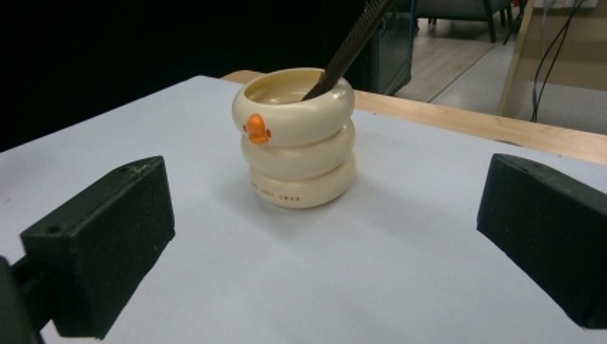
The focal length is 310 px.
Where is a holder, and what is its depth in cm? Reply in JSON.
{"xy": [297, 136], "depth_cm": 23.1}
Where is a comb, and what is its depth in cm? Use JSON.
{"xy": [351, 43], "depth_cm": 22.0}
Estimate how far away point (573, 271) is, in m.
0.07
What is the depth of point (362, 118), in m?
0.41
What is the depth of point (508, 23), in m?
3.06
